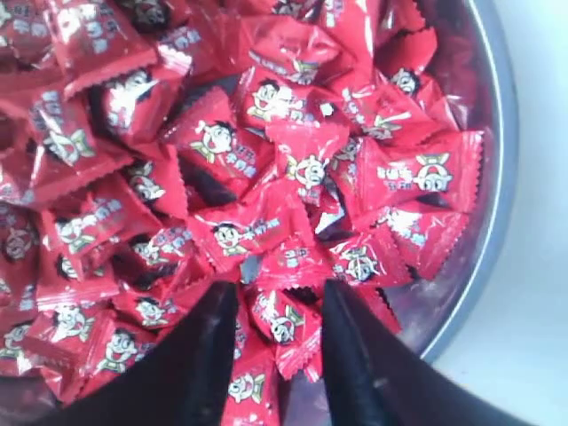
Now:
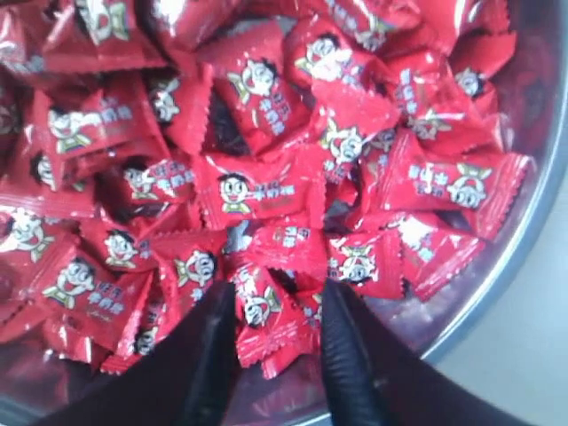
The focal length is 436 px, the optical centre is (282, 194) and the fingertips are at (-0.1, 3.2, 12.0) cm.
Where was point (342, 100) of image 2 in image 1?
[294, 137]
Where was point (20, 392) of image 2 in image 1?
out of view
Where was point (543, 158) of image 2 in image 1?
[495, 124]
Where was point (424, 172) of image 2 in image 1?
[389, 171]
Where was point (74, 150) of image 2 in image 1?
[84, 248]
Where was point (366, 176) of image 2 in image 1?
[342, 186]
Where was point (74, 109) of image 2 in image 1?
[74, 215]
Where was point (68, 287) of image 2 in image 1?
[116, 357]
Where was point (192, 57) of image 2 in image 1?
[153, 144]
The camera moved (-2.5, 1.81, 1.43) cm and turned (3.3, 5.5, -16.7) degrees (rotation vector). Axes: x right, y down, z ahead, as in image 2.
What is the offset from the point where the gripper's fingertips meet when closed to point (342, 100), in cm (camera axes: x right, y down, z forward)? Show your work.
Match in image 1: (294, 137)
Lens distortion: small
With the camera's turn undone = (294, 137) rotated by (-3.3, -5.5, 16.7) degrees = (265, 162)
Disparity in x = 265 - 342 = -77 px
Pixels from centre = 265 - 282 = -17 px
Depth = (focal length · move right - pixels from centre · move ahead) / disparity = (436 · (-2.5) - (-17) · 1.43) / (-77) = (-1090 - (-24.31)) / (-77) = -1065.69 / (-77) = 13.8 cm
Right of the camera = (x - centre x) · depth / focal length = (342 - 282) · 13.8 / 436 = 1.9 cm
Down from the camera = (y - centre y) · depth / focal length = (100 - 194) · 13.8 / 436 = -3.0 cm
From the fingertips = (right, down, depth) - fingertips = (1.9, -3.0, 13.8) - (-0.1, 3.2, 12.0) = (2.0, -6.2, 1.8) cm
Between the fingers? no
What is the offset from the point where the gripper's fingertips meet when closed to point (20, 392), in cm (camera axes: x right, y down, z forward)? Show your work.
Match in image 1: out of view, so can't triangulate
Estimated depth ≈ 14.6 cm
Right of the camera = (x - centre x) · depth / focal length = (20 - 282) · 14.6 / 436 = -8.8 cm
Down from the camera = (y - centre y) · depth / focal length = (392 - 194) · 14.6 / 436 = 6.6 cm
From the fingertips = (right, down, depth) - fingertips = (-8.8, 6.6, 14.6) - (-0.1, 3.2, 12.0) = (-8.7, 3.4, 2.6) cm
Between the fingers? no
